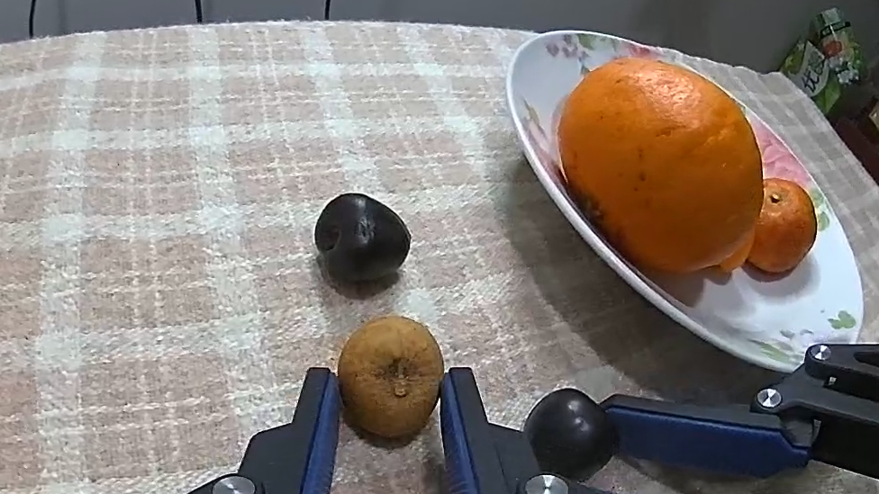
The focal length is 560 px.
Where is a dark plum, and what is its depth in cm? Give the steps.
Position in the image: (361, 233)
Edge pixels: (315, 222), (402, 265)
Apparent span = sqrt((402 - 315)**2 + (265 - 222)**2) = 97 px
Real span ~ 2.6 cm
Depth = focal length * real span / apparent span = 560 * 2.6 / 97 = 15.0 cm
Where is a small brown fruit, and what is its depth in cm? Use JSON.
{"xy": [391, 376], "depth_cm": 11.9}
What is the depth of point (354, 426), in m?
0.130
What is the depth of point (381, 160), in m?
0.194
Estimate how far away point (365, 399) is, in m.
0.119
